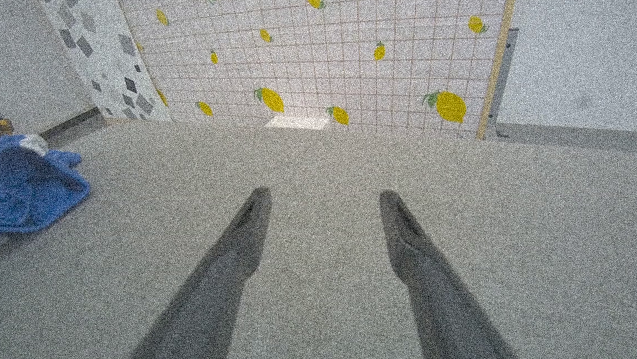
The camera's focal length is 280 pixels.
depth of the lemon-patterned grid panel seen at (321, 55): 82.1 cm
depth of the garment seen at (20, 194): 28.3 cm
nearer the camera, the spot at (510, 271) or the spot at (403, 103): the spot at (510, 271)
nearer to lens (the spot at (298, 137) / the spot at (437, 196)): the spot at (437, 196)
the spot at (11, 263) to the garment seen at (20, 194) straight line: 7.5 cm
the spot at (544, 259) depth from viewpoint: 19.3 cm
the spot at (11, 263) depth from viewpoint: 25.5 cm
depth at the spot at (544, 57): 76.0 cm
